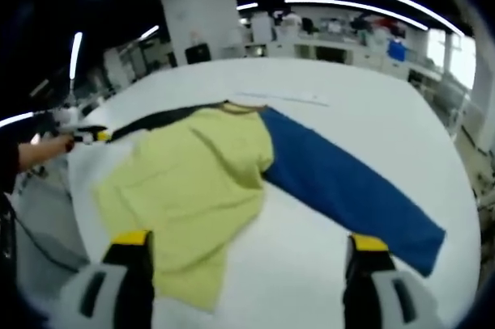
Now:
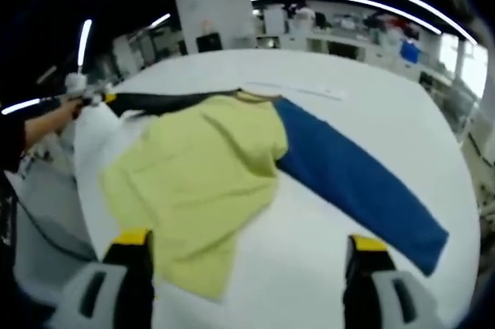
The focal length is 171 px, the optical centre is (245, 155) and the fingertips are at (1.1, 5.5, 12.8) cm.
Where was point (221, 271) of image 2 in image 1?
[213, 282]
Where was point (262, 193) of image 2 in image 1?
[250, 205]
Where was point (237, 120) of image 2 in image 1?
[224, 132]
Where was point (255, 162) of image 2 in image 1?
[242, 174]
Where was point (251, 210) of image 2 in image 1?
[239, 222]
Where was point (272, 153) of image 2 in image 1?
[258, 165]
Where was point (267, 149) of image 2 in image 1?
[253, 161]
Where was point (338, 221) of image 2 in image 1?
[328, 229]
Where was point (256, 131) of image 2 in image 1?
[242, 143]
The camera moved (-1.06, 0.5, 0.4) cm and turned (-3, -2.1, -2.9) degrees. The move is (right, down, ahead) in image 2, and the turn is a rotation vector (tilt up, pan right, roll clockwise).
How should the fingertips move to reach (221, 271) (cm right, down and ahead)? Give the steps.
Match in image 1: (213, 282)
Lens distortion: too large to triangulate
Estimated depth ≈ 14.7 cm
Right of the camera ≈ -2.6 cm
Down from the camera ≈ 12.1 cm
From the fingertips = (right, down, depth) − fingertips = (-2.6, 12.1, 14.7) − (1.1, 5.5, 12.8) = (-3.7, 6.6, 1.9) cm
Between the fingers? no
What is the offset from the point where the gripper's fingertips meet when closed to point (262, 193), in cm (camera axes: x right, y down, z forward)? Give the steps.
Match in image 1: (250, 205)
Lens distortion: small
With the camera's turn undone = (250, 205) rotated by (3, 2.1, 2.9) degrees = (254, 196)
Parallax in x = 254 − 262 = -8 px, too small to triangulate
Estimated depth ≈ 20.8 cm
Right of the camera = (x − centre x) × depth ÷ focal length = (262 − 245) × 20.8 ÷ 171 = 2.1 cm
Down from the camera = (y − centre y) × depth ÷ focal length = (193 − 155) × 20.8 ÷ 171 = 4.6 cm
From the fingertips = (right, down, depth) − fingertips = (2.1, 4.6, 20.8) − (1.1, 5.5, 12.8) = (1.0, -0.9, 8.0) cm
Between the fingers? no
